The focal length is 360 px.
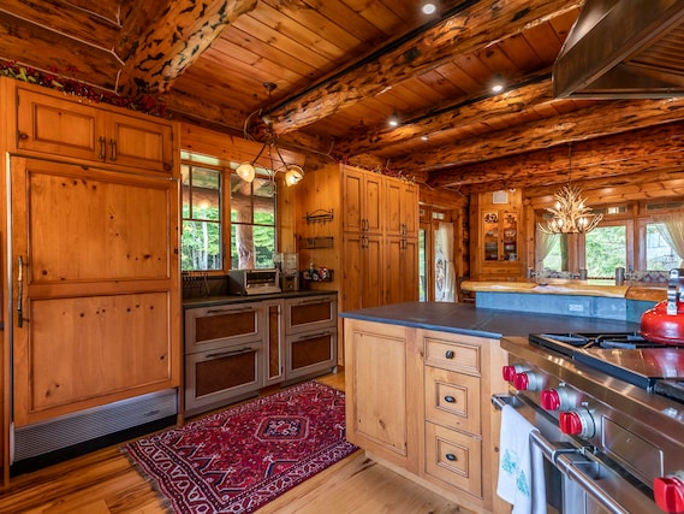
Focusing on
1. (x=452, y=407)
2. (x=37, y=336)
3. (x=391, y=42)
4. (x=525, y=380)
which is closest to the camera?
(x=525, y=380)

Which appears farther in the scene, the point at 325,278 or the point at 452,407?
the point at 325,278

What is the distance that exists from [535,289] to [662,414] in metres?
1.40

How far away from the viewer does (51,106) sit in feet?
6.99

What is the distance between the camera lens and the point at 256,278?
11.4 feet

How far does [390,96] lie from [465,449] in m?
3.23

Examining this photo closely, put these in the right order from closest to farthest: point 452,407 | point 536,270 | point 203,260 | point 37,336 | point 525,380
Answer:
1. point 525,380
2. point 452,407
3. point 37,336
4. point 203,260
5. point 536,270

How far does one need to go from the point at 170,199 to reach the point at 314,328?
1838mm

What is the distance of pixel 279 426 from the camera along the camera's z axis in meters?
2.64

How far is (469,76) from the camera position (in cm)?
329

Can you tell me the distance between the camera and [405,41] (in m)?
2.49

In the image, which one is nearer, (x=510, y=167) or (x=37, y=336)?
(x=37, y=336)

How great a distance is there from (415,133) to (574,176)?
11.9ft

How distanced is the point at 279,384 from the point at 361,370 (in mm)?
1652

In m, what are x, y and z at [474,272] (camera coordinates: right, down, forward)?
(2.72, 0.32, 7.38)

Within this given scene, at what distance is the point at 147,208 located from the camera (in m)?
2.50

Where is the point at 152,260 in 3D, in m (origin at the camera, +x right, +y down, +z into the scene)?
(-1.32, 0.03, 2.52)

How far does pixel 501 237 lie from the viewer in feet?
23.3

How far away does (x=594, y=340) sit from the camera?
1198 mm

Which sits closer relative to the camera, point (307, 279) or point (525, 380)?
point (525, 380)

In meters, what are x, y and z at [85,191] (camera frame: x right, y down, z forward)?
(-1.59, -0.40, 2.26)

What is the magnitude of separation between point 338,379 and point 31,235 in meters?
2.73

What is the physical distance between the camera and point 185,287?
132 inches
